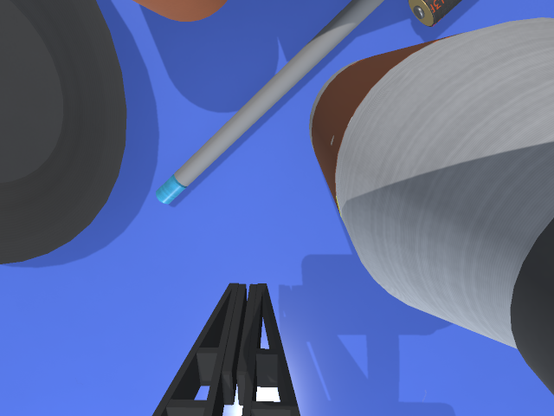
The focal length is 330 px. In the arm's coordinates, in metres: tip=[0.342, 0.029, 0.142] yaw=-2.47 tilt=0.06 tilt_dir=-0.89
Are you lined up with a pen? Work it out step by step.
Pen: at (267, 96)
Spot straight below the gripper: (260, 221)
Error right in the image ≈ 0.004 m
Error up in the image ≈ 0.057 m
Image right, in the arm's axes = (cos(yaw), sin(yaw)) = (cos(-2.47), sin(-2.47)) = (-0.783, -0.622)
Image up, in the arm's axes = (-sin(yaw), cos(yaw)) = (0.622, -0.783)
Move = error right × image right + error up × image up = 0.004 × (-0.783, -0.622) + 0.057 × (0.622, -0.783) = (0.032, -0.047) m
Goal = tip + move = (0.342, 0.029) + (0.032, -0.047) = (0.374, -0.018) m
Length of the move = √(0.032² + (-0.047)²) = 0.057 m
Lined up (within 0.02 m)? 0.057 ≥ 0.02, so no
